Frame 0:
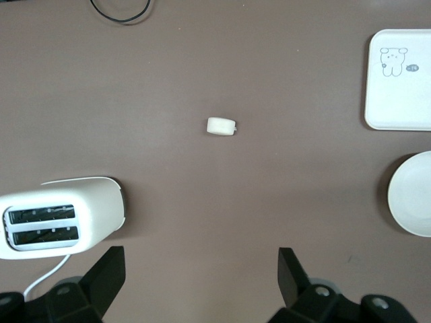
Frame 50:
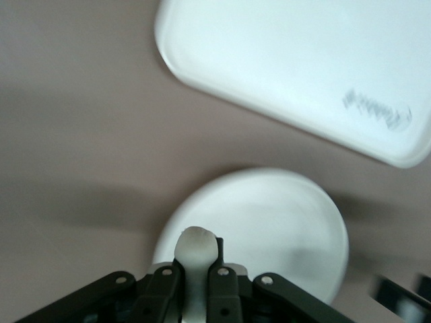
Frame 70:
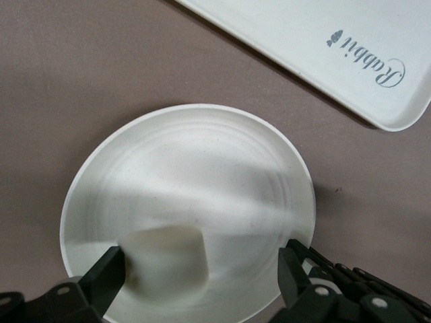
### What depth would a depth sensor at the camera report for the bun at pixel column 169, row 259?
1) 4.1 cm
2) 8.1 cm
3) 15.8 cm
3) 15.8 cm

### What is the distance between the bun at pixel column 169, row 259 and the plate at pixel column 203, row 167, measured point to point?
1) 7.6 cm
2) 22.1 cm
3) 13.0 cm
1) 7.6 cm

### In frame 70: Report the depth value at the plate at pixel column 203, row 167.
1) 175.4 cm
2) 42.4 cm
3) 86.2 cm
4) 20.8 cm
4) 20.8 cm

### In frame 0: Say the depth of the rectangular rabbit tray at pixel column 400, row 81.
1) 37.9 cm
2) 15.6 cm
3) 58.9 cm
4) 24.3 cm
3) 58.9 cm

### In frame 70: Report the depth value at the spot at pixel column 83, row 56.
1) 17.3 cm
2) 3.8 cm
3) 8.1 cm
1) 17.3 cm

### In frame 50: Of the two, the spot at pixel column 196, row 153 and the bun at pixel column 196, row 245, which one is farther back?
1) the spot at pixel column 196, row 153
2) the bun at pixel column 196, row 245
1) the spot at pixel column 196, row 153

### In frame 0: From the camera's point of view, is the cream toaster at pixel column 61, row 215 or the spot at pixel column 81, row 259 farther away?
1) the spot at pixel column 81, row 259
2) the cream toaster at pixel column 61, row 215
1) the spot at pixel column 81, row 259

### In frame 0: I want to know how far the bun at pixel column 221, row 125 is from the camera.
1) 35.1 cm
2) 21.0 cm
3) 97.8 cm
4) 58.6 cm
4) 58.6 cm

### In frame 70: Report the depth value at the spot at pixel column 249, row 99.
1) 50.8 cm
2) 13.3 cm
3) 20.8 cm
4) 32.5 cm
3) 20.8 cm

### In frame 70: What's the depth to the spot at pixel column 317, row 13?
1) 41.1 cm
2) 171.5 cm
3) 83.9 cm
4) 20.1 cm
4) 20.1 cm

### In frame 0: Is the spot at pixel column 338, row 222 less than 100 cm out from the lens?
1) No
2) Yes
2) Yes

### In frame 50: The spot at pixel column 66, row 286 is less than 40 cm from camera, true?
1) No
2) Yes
2) Yes

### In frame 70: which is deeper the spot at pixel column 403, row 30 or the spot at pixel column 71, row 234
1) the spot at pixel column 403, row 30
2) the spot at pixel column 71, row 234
1) the spot at pixel column 403, row 30

